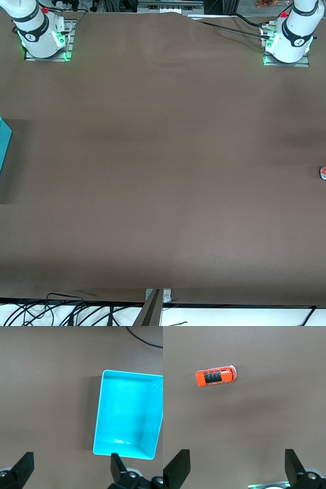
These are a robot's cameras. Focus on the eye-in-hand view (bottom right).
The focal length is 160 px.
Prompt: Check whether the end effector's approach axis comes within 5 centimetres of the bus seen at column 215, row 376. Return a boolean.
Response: false

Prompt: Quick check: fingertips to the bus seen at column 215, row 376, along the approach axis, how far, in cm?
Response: 33.4 centimetres

